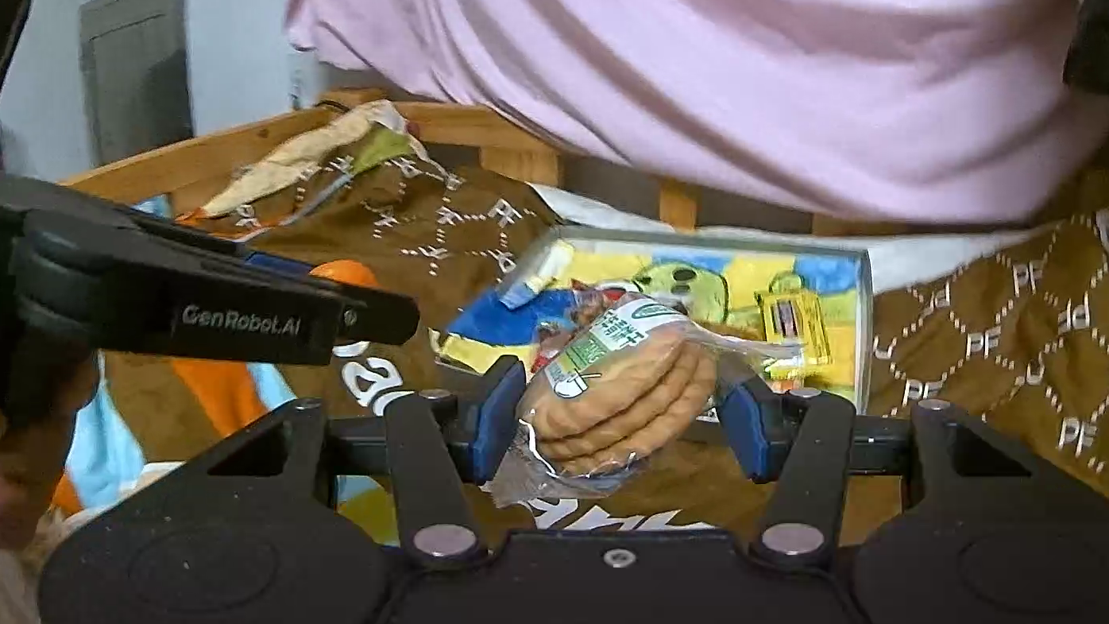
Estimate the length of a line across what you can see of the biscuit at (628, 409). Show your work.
Physical size: about 4.0 cm
Opposite edges: (552, 461), (699, 361)
Size in the image = sqrt((699 - 552)^2 + (461 - 361)^2) = 178 px
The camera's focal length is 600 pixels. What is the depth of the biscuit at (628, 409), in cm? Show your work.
Distance from the camera = focal length * physical size / size in the image = 600 * 4.0 / 178 = 13.5 cm
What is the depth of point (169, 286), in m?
0.088
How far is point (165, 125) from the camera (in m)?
1.193
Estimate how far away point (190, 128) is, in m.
1.150
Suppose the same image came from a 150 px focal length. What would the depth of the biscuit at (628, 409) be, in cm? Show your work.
Distance from the camera = focal length * physical size / size in the image = 150 * 4.0 / 178 = 3.4 cm
